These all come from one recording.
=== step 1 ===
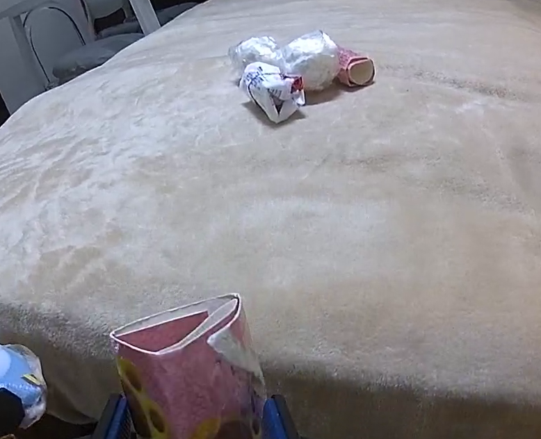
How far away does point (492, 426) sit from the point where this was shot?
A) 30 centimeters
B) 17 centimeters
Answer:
B) 17 centimeters
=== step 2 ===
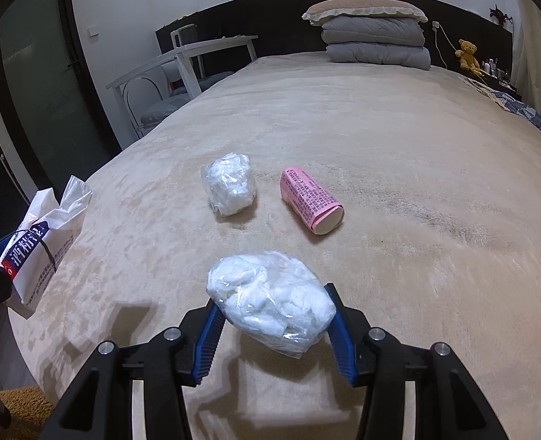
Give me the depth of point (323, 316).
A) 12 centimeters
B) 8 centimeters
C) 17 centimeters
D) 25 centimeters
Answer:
B) 8 centimeters
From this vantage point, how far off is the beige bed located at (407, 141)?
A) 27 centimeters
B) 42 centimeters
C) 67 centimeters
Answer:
A) 27 centimeters
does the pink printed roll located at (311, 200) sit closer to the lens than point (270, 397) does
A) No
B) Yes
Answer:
A) No
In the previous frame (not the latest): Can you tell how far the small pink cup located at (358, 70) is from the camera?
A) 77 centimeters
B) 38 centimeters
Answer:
B) 38 centimeters
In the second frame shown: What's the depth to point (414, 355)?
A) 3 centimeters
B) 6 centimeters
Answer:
B) 6 centimeters
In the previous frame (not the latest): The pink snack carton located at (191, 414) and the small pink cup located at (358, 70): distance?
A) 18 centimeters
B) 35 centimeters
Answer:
B) 35 centimeters
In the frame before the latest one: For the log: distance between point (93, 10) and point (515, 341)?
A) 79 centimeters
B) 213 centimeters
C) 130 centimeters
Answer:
B) 213 centimeters
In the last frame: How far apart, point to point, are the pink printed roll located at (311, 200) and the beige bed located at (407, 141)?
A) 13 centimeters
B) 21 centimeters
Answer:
B) 21 centimeters
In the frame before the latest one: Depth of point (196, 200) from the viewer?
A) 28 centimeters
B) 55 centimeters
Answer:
A) 28 centimeters
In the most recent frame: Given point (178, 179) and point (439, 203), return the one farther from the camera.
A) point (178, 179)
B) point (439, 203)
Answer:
A) point (178, 179)
